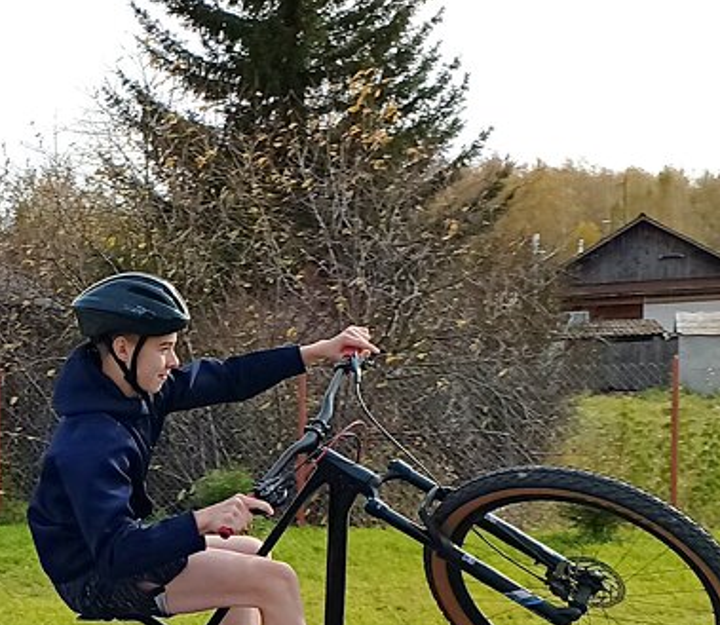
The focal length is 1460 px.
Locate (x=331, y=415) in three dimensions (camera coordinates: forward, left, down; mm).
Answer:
(4200, 82, 296)

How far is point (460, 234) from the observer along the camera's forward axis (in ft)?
59.2

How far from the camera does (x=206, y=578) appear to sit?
12.9 feet

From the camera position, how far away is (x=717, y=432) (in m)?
14.1

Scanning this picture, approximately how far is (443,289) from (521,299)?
882 mm

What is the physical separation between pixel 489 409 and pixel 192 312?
326 cm

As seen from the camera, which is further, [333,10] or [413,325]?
[333,10]

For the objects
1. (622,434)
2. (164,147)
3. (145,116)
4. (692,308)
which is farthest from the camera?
(692,308)

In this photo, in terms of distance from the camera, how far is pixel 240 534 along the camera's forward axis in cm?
416

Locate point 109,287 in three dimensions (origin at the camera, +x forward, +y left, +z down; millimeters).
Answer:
(4112, 703, -68)

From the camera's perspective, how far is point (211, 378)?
4.43 meters

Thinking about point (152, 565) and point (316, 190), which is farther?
point (316, 190)

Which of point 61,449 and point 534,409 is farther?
point 534,409

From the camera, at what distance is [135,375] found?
4120 mm

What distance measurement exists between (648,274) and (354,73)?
135 ft

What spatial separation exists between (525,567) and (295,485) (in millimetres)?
734

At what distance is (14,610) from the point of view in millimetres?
9488

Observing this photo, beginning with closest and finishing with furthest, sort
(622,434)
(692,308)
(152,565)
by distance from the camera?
(152,565) → (622,434) → (692,308)

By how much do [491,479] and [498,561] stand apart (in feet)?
0.95

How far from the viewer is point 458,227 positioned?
17.9 m

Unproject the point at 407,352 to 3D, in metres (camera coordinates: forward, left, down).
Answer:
(14.67, -0.48, 0.40)

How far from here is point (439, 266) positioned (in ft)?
50.6

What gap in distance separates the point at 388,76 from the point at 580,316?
21.6 ft
